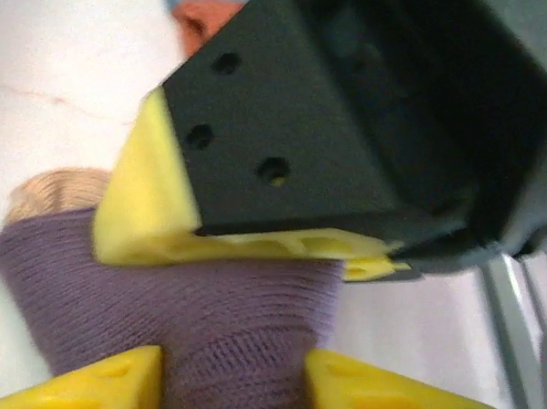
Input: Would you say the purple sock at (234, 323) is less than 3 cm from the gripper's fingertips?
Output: Yes.
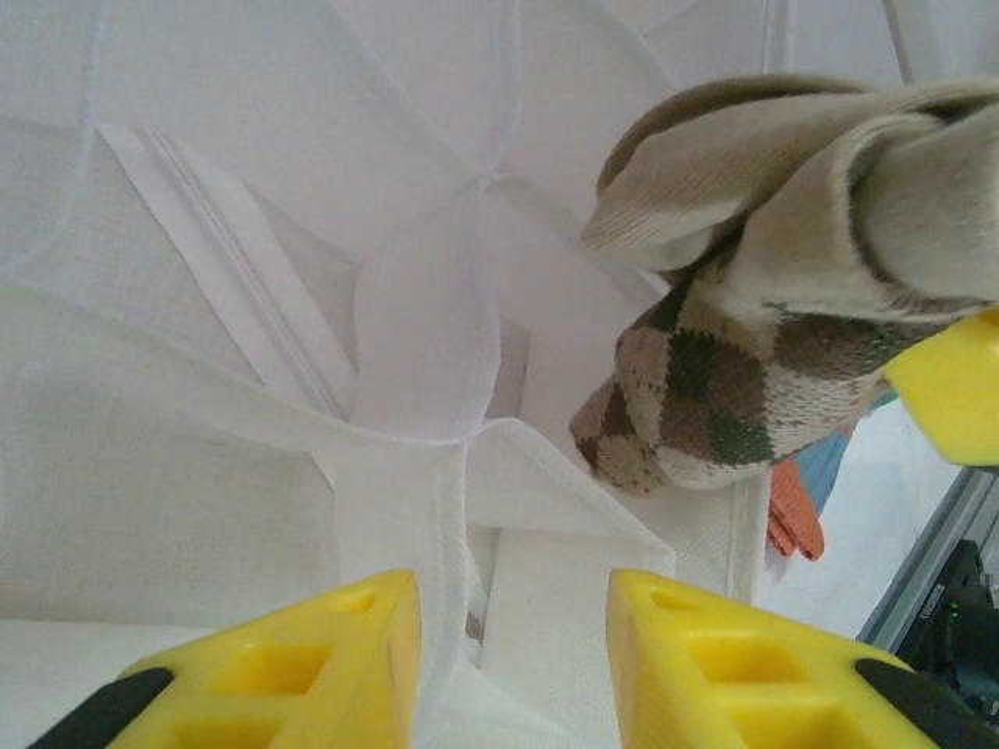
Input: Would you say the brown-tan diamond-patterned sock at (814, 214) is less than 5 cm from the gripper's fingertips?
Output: No.
